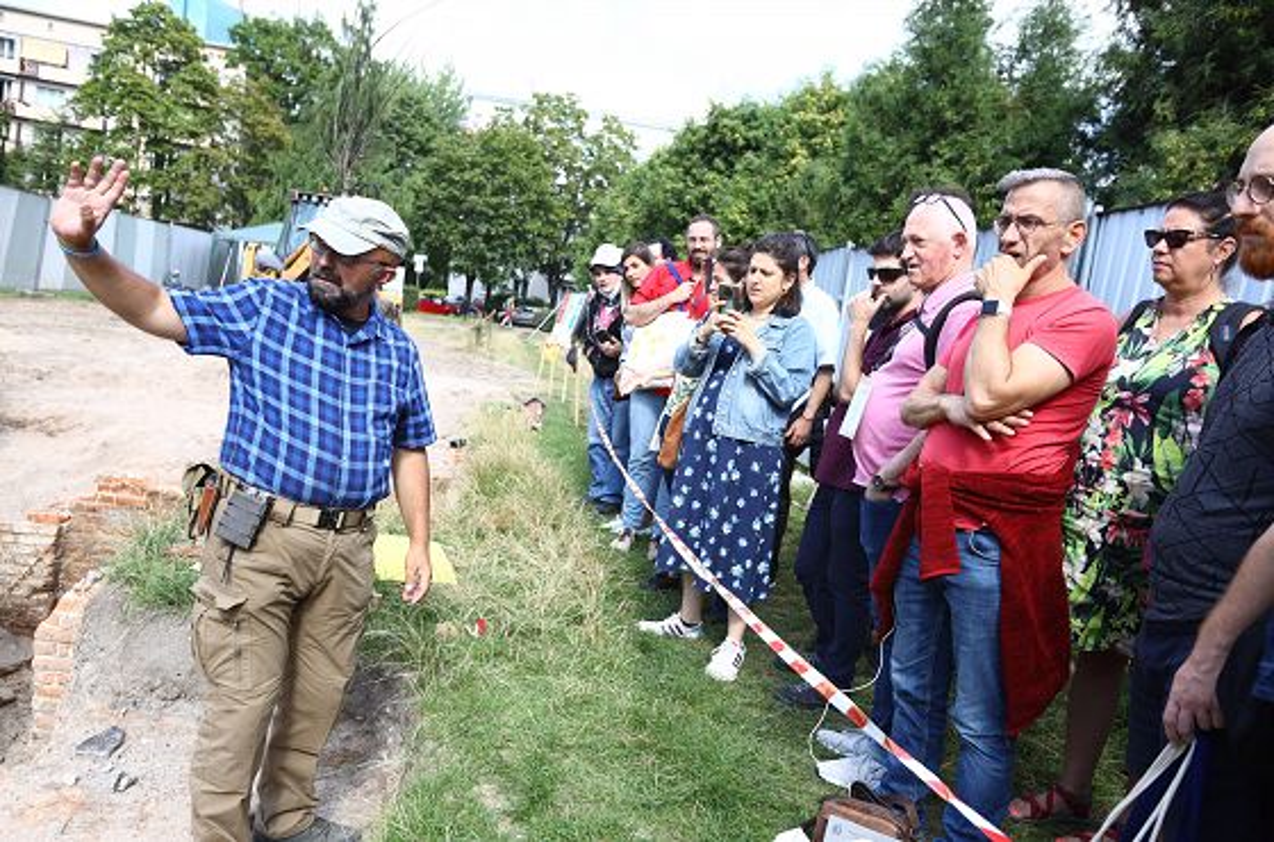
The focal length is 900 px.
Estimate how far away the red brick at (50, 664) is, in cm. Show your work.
Endpoints: (31, 663), (73, 665)
Actual span ≈ 19.1 cm
Span in pixels = √((73 - 31)² + (665 - 663)²) = 42 px
Depth = focal length × actual span / span in pixels = 900 × 19.1 / 42 = 409.3 cm
